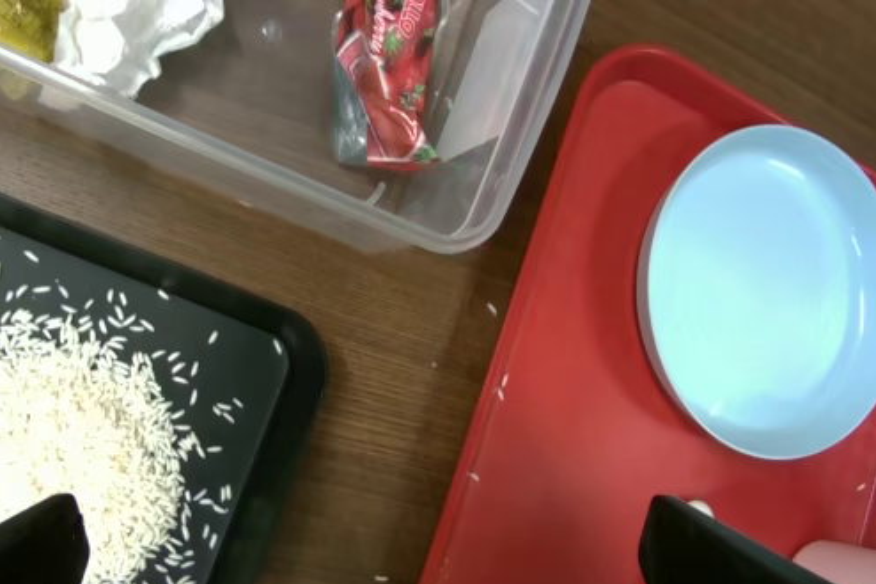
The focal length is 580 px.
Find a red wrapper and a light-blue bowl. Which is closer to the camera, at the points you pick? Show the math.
Red wrapper: at (385, 27), depth ≈ 24.8 cm
Light-blue bowl: at (770, 265), depth ≈ 33.7 cm
Compare the depths: 24.8 < 33.7
Answer: red wrapper
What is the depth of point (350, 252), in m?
0.274
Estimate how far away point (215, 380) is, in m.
0.254
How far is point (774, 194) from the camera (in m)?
0.337
